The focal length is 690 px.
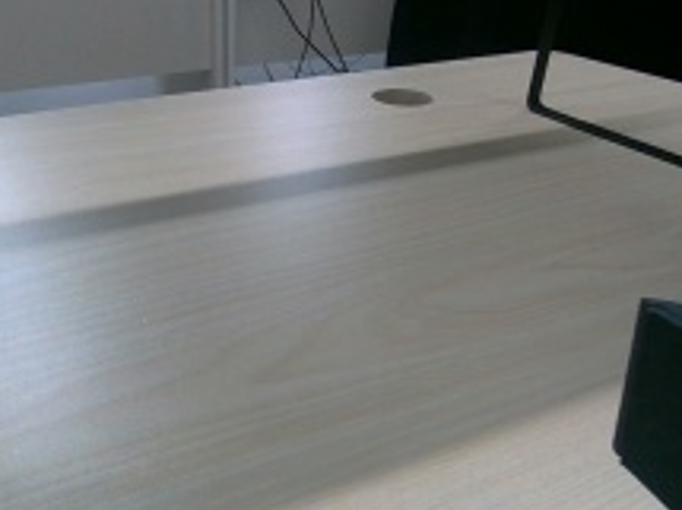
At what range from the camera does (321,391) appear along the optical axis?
11.42 inches

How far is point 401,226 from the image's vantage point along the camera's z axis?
434 mm

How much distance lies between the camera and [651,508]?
0.829 feet

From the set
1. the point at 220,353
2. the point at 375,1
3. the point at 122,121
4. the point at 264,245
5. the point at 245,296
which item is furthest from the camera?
the point at 375,1

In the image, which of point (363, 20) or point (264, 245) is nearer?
point (264, 245)

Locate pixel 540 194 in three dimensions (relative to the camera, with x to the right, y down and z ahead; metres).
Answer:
(0.132, -0.040, 0.492)

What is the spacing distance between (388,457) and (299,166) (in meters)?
0.290

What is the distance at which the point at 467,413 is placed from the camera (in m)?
0.287

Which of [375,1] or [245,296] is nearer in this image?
[245,296]

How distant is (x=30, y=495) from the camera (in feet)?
0.733

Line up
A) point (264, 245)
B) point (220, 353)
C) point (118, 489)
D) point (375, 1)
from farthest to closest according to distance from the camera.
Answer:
point (375, 1), point (264, 245), point (220, 353), point (118, 489)

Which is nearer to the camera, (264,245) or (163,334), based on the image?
(163,334)

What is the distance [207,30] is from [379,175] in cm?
151.3

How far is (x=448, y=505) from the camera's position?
243 mm

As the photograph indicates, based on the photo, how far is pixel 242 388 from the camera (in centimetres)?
28.6

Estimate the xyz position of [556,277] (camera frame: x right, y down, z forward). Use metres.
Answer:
(0.114, 0.012, 0.394)

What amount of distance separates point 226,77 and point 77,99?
0.424m

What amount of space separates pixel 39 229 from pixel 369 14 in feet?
6.219

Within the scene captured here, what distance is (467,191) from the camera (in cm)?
49.1

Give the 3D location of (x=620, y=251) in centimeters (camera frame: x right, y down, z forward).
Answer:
(15.9, -0.1, 42.8)

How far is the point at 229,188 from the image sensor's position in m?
0.466

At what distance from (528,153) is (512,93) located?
172 millimetres

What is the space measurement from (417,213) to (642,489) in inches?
8.96
